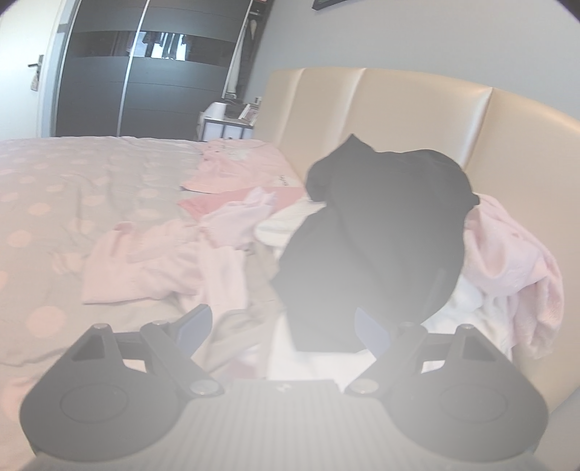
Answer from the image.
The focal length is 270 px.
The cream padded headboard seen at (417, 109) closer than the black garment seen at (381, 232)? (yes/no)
no
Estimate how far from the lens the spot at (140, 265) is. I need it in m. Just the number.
0.412
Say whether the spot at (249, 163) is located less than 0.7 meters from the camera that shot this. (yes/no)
no
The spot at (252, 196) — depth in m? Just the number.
0.486
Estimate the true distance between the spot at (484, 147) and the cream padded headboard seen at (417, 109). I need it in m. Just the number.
0.214
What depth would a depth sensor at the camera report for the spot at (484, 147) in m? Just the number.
0.419
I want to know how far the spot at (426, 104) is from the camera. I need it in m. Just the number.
0.531
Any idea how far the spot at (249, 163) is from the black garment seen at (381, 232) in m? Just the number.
0.853
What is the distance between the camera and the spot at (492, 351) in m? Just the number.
0.063
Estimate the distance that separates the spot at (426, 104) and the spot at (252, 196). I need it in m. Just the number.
0.479
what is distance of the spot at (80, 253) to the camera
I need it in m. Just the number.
0.429
